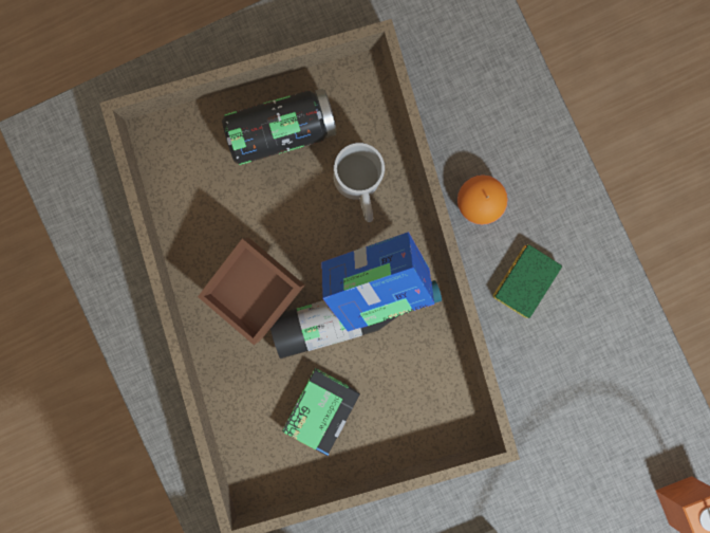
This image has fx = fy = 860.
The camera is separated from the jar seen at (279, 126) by 44.2 in.
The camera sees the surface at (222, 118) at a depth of 45.0 in.
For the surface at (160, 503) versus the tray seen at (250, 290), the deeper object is the surface at (160, 503).
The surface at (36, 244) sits 70.6 in from the camera.
